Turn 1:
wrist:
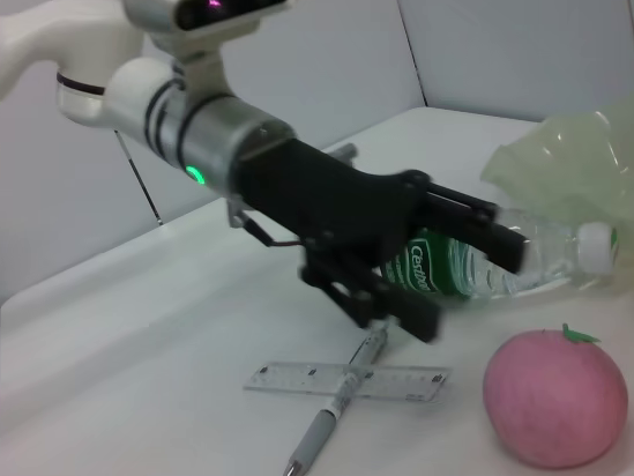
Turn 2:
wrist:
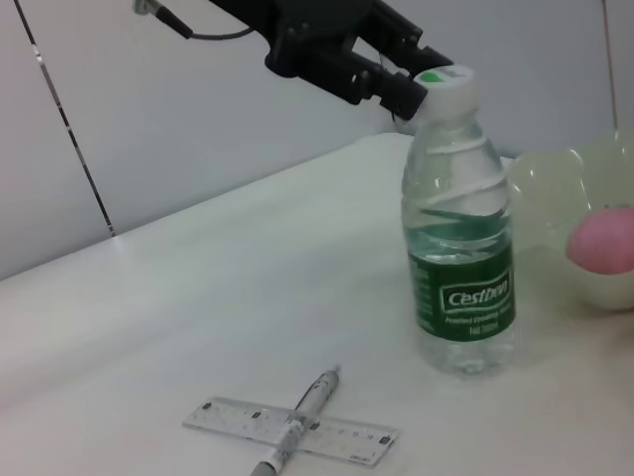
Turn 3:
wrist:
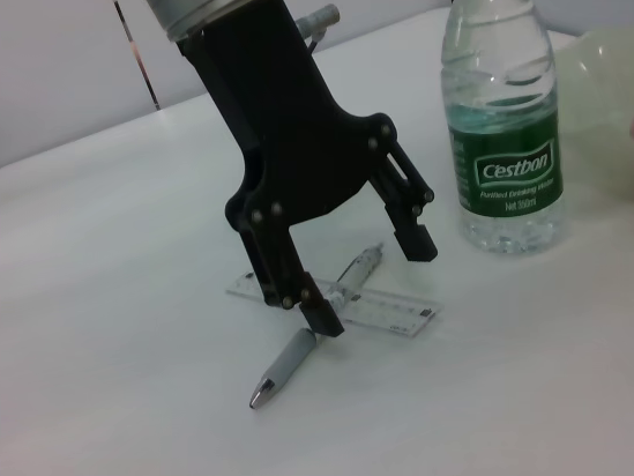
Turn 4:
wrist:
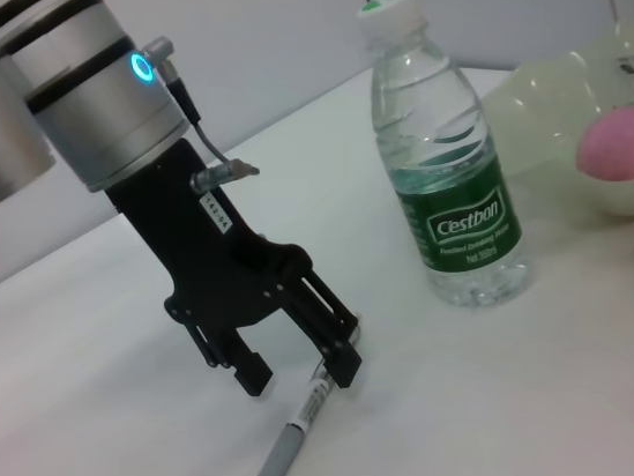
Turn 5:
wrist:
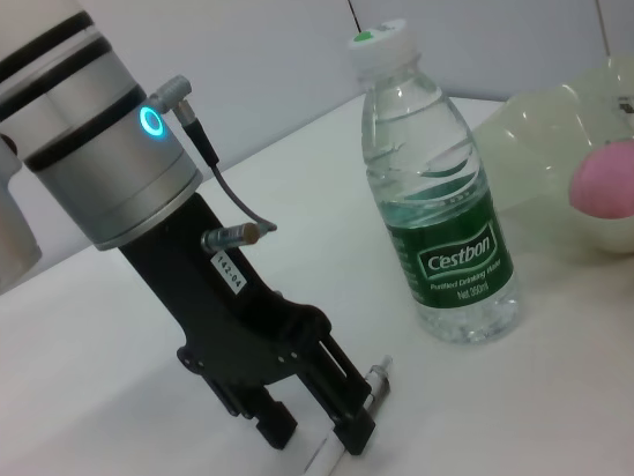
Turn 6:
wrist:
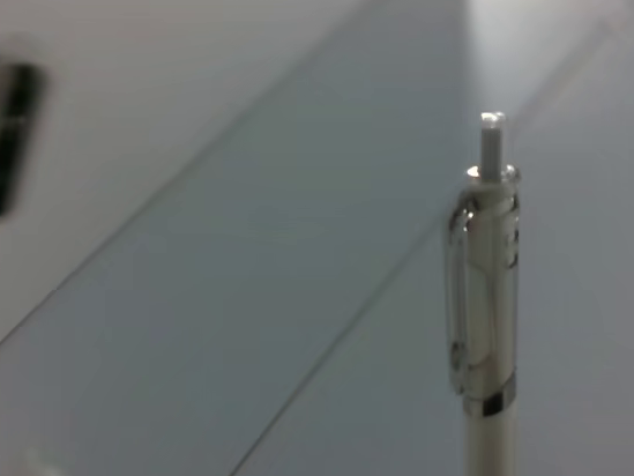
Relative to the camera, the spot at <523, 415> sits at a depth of 490mm.
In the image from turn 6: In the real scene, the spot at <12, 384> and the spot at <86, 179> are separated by 240mm, point to point.
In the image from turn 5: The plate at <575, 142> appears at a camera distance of 520mm.
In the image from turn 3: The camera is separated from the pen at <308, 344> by 378mm.
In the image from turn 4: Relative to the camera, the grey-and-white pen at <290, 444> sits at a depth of 359mm.
